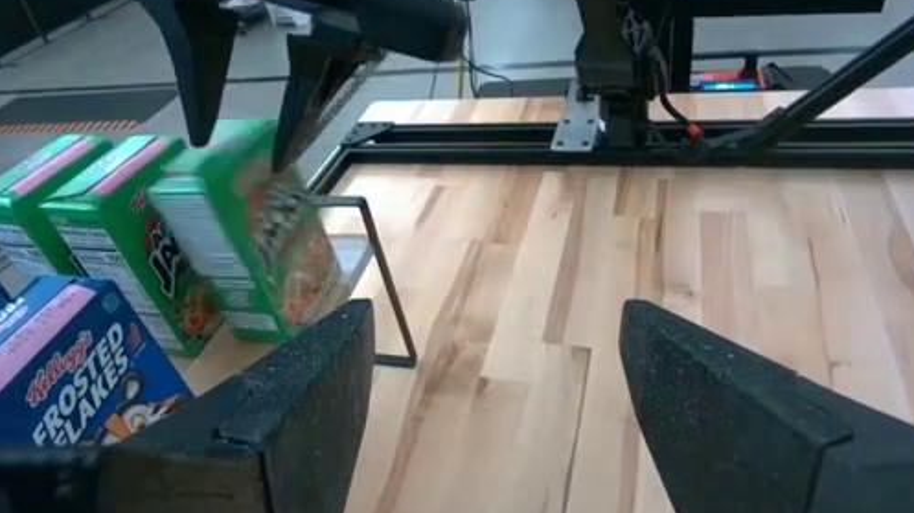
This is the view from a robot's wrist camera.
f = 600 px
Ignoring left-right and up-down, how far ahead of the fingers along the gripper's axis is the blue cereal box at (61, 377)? Still 3.7 inches.
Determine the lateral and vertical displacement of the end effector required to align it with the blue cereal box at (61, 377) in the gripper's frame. Go 6.2 inches to the left and 3.1 inches down.
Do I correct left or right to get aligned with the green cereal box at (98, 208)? Easy: left.
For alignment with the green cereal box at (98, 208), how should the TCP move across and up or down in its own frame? The in-plane displacement from the gripper axis to the green cereal box at (98, 208) amounts to 7.4 inches to the left and 1.7 inches down.
